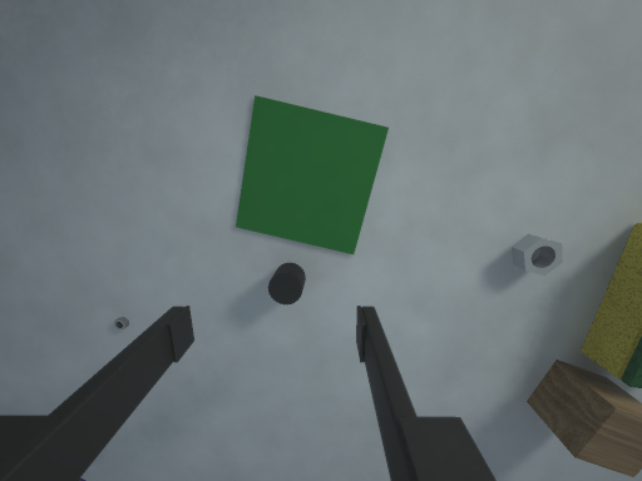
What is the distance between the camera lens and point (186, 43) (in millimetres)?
173

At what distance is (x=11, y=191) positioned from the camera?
0.669 ft

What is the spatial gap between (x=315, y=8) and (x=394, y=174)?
0.391 ft

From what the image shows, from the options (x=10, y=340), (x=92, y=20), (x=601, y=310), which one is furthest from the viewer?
(x=10, y=340)

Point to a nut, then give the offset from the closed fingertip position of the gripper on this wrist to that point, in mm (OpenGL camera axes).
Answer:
(119, 325), offset (-153, -28, -83)

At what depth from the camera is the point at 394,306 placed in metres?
0.21

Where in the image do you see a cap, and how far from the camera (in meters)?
(287, 283), 0.188 meters

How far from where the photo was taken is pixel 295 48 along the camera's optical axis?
17.1 centimetres

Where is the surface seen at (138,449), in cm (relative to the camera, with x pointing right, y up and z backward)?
(-19.0, -21.8, -26.6)

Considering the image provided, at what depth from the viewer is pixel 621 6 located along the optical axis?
0.516ft

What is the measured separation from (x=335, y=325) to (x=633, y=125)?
254mm

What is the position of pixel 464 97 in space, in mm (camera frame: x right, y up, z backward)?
(97, 97, -173)

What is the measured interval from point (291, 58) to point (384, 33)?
0.205 feet

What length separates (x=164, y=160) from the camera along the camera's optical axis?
19.3 cm

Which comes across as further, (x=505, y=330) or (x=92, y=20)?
(x=505, y=330)

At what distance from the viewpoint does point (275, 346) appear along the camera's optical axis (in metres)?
0.23

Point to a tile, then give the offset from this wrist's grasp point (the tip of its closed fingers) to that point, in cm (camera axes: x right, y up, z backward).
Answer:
[309,174], offset (1.8, 9.5, -4.4)

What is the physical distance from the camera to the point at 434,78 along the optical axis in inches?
6.75

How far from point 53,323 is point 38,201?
11.3cm

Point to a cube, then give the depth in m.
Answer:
(591, 417), 0.183 m

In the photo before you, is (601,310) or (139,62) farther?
(601,310)
